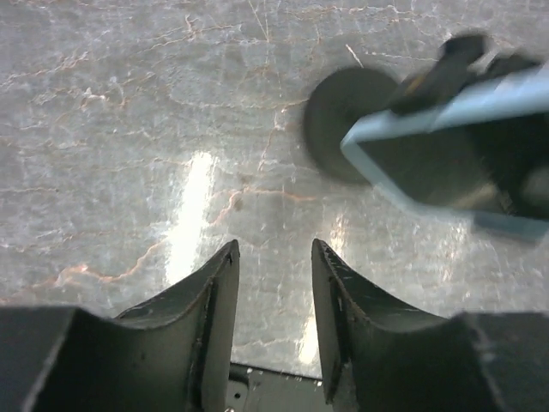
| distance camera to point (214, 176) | 0.323 m |
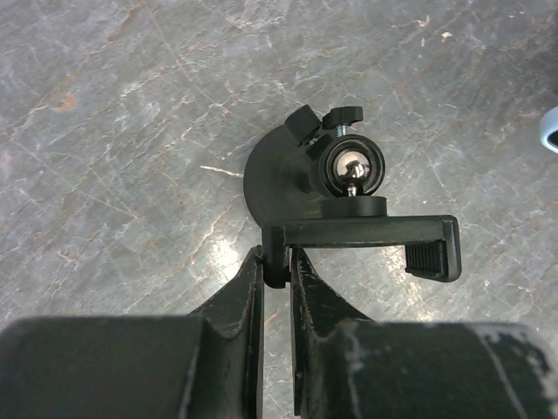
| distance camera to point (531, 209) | 0.319 m |
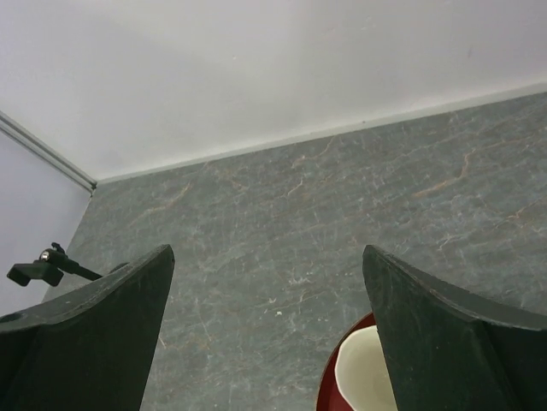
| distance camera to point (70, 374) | 0.073 m |
